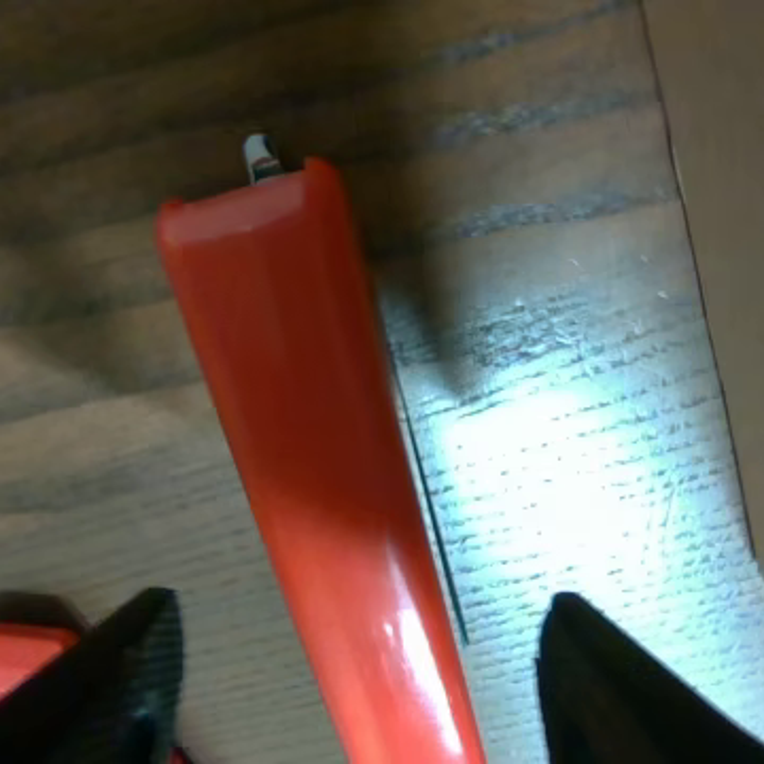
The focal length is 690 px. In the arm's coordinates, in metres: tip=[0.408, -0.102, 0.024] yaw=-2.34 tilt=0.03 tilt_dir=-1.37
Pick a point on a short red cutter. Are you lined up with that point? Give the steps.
Short red cutter: pixel (308, 425)
Spot straight below the gripper: (349, 628)
Error right in the picture ≈ -0.005 m
Error up in the picture ≈ 0.031 m
Picture right, in the arm's axes = (cos(yaw), sin(yaw)) = (cos(-2.34), sin(-2.34)) = (-0.696, -0.718)
Picture up, in the arm's axes = (-sin(yaw), cos(yaw)) = (0.718, -0.696)
Move = error right · picture right + error up · picture up = -0.005 · (-0.696, -0.718) + 0.031 · (0.718, -0.696) = (0.026, -0.018) m
Goal = tip + move = (0.408, -0.102) + (0.026, -0.018) = (0.434, -0.120) m
Length of the move = √(0.026² + (-0.018)²) = 0.032 m
Lined up (within 0.02 m)? 0.032 ≥ 0.02, so no
